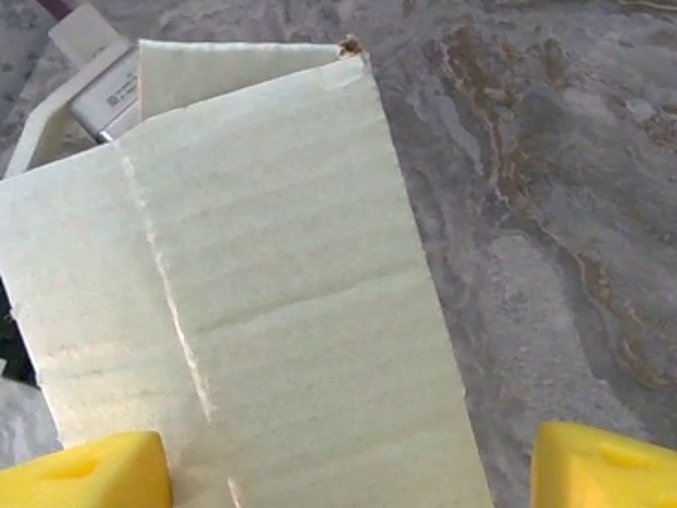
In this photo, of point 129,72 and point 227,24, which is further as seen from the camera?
point 227,24

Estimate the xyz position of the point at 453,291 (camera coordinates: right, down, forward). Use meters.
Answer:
(0.072, 0.023, 0.453)

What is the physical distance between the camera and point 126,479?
8.2cm

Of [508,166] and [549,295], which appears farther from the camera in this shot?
[508,166]

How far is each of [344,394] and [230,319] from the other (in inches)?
0.72

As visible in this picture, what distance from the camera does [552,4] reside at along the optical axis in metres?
0.471

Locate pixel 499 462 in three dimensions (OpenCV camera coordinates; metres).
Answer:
(0.090, 0.116, 0.412)

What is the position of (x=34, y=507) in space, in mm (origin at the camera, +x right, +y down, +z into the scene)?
(-30, 25, 74)

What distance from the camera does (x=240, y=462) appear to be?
0.329ft

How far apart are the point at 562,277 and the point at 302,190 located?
35.5 centimetres

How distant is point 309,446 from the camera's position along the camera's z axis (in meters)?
0.100

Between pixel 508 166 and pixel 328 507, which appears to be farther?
pixel 508 166

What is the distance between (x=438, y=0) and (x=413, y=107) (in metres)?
0.087

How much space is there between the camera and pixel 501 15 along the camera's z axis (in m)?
0.488

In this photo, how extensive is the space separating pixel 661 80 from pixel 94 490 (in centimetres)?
42.8

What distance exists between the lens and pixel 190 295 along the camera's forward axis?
9.7cm

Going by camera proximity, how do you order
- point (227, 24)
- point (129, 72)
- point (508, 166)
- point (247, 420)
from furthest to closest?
point (227, 24) > point (508, 166) > point (129, 72) > point (247, 420)

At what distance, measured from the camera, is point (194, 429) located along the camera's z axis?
0.100 metres

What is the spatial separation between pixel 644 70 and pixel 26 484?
17.10 inches

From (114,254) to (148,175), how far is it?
0.040 feet

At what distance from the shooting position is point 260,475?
0.100m

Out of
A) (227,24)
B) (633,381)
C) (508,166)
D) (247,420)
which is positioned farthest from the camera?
(227,24)

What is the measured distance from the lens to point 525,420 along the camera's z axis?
0.411 meters
